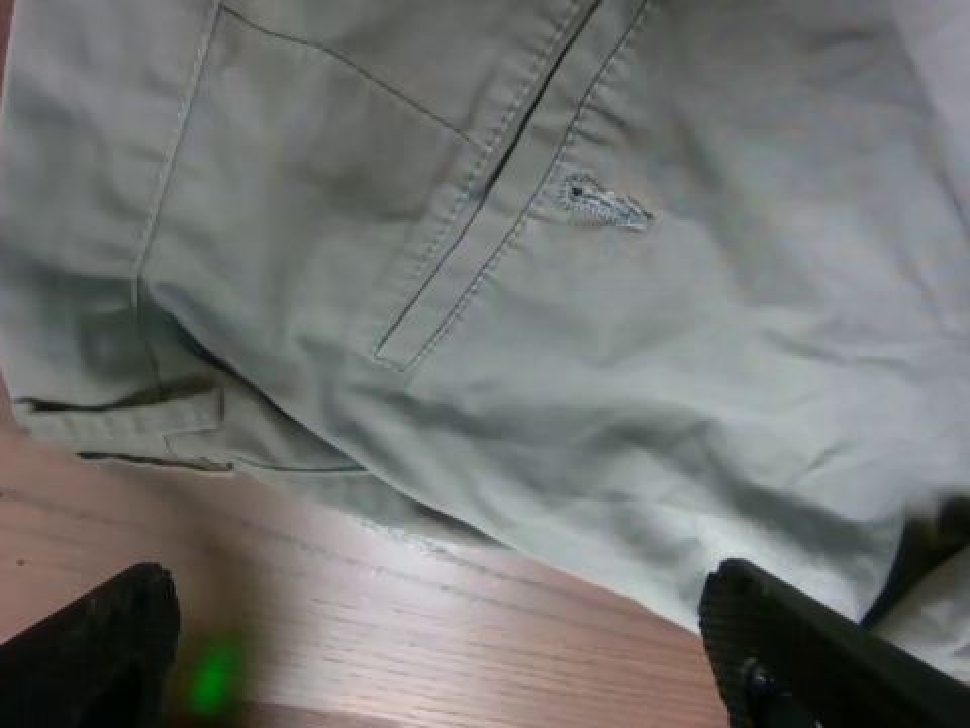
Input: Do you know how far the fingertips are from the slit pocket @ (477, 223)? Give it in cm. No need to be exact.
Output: Measured at the fingertips, my distance to the slit pocket @ (477, 223) is 11 cm.
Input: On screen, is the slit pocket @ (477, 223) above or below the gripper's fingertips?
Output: The slit pocket @ (477, 223) appears above the gripper's fingertips in the image.
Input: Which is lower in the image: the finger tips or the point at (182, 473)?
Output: The finger tips are lower in the image.
